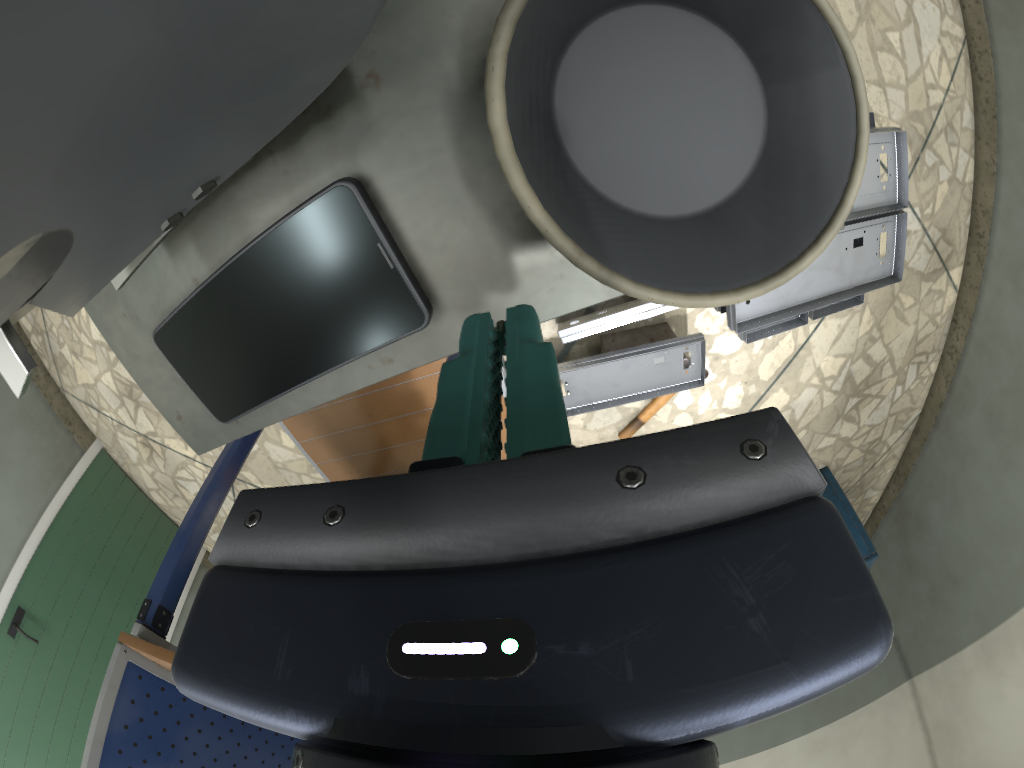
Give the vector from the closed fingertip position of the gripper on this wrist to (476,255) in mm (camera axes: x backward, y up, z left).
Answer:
(-15, 35, 12)

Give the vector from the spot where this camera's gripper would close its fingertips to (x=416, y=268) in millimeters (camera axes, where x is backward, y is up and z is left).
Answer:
(-18, 31, 38)

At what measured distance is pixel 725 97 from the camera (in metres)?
0.120

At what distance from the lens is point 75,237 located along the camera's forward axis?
1.81 inches

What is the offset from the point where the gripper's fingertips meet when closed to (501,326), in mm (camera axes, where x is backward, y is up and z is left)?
(6, 1, 1)

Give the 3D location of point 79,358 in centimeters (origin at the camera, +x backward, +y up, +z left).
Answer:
(-98.5, 10.3, 174.5)

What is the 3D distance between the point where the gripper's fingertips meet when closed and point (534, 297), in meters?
0.036

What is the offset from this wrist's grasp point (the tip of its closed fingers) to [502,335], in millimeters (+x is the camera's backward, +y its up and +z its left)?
(5, -2, 0)

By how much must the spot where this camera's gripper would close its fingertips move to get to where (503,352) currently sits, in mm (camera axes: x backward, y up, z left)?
(1, -8, 0)

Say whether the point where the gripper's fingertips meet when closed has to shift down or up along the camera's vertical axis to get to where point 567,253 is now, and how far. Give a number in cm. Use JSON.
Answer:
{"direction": "up", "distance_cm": 2.1}

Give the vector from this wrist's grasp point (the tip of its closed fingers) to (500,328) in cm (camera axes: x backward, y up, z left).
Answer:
(0.6, 0.1, 0.1)

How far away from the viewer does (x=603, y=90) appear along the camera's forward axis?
4.85 inches

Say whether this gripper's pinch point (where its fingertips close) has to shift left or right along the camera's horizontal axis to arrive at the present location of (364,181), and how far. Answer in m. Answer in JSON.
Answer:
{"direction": "left", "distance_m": 0.057}

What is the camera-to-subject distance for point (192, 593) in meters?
1.554

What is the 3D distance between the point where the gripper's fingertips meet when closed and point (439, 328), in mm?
48

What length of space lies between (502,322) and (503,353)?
0.039 ft

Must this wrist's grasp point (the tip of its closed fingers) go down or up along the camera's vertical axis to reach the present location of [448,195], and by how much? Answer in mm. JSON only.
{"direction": "up", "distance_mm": 56}

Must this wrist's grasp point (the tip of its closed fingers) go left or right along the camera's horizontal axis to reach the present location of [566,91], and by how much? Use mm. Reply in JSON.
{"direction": "right", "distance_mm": 23}
